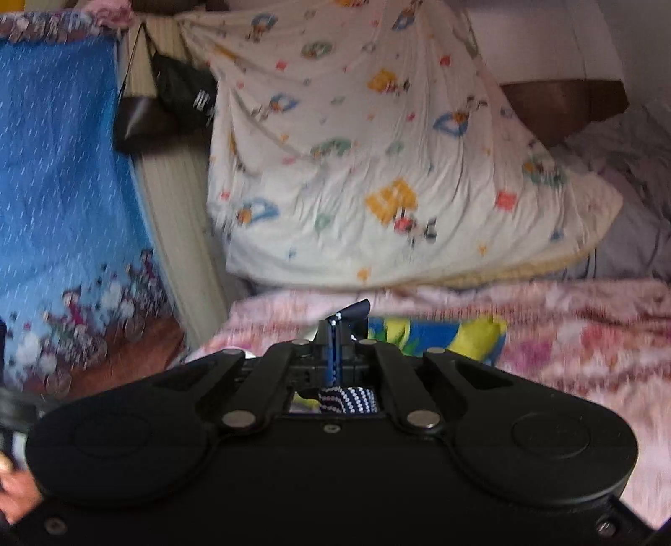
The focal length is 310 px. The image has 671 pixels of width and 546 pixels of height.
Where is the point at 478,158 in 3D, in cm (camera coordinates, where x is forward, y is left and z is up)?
(63.7, -32.6, 25.8)

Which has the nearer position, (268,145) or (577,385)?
(577,385)

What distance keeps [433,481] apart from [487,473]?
0.01 meters

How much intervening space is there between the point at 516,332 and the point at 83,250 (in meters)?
1.25

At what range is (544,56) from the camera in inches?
33.37

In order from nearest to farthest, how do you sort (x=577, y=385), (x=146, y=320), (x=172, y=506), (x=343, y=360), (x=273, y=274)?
(x=172, y=506) → (x=343, y=360) → (x=577, y=385) → (x=273, y=274) → (x=146, y=320)

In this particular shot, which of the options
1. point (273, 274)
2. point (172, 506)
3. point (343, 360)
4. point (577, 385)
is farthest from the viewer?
point (273, 274)

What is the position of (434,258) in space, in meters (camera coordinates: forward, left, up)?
(0.571, -0.182, 0.021)

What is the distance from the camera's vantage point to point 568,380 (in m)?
0.36

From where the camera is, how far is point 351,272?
2.085 feet

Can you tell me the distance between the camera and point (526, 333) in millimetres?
472

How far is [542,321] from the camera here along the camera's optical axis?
1.553 feet

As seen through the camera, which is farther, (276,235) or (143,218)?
(143,218)

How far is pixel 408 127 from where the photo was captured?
0.76 m

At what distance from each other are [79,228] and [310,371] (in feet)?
3.73

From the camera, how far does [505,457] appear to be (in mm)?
44

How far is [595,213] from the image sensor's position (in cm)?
46.4

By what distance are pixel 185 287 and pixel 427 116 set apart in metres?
1.16

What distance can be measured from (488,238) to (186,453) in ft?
1.92

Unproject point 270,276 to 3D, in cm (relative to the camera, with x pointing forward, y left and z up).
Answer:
(72.4, 16.0, -1.6)

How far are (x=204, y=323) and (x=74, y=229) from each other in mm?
714

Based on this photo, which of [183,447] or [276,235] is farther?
[276,235]

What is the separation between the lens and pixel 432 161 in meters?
0.67
